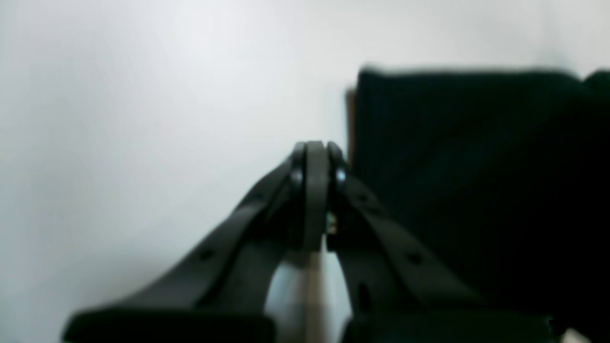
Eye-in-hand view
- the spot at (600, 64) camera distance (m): 0.19
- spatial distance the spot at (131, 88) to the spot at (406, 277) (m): 0.11
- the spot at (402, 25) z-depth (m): 0.13
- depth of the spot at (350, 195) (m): 0.09
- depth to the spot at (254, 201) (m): 0.08
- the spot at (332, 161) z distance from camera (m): 0.10
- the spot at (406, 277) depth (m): 0.06
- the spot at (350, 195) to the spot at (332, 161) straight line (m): 0.02
